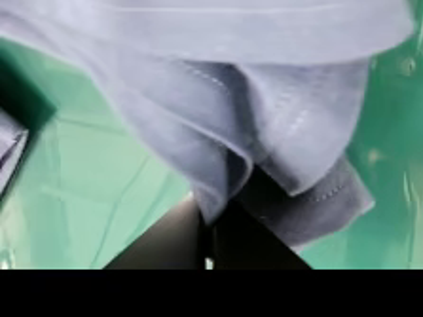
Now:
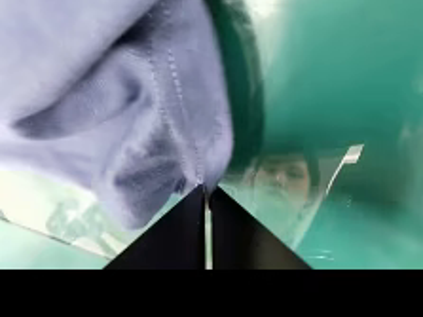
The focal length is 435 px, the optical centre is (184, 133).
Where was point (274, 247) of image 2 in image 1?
on the gripper
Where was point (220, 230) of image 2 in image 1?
on the gripper
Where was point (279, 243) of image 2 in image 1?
on the gripper
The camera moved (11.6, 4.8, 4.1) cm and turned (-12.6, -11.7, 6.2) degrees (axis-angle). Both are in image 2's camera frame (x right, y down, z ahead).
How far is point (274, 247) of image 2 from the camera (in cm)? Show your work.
In image 1: it moves with the camera, so can't triangulate
Depth by eye ≈ 11.7 cm
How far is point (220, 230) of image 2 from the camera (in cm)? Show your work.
In image 1: it moves with the camera, so can't triangulate
Depth by eye ≈ 14.6 cm
